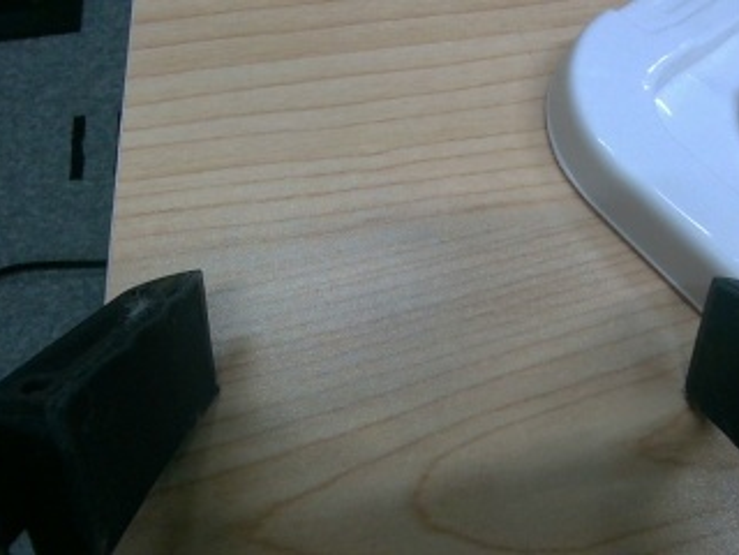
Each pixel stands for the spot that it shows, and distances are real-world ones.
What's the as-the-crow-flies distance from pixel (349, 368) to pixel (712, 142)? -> about 3.8 inches
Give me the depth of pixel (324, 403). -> about 3.9 inches
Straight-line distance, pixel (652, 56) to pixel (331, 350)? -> about 4.0 inches
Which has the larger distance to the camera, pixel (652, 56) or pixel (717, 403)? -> pixel (652, 56)
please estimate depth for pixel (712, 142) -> about 4.3 inches
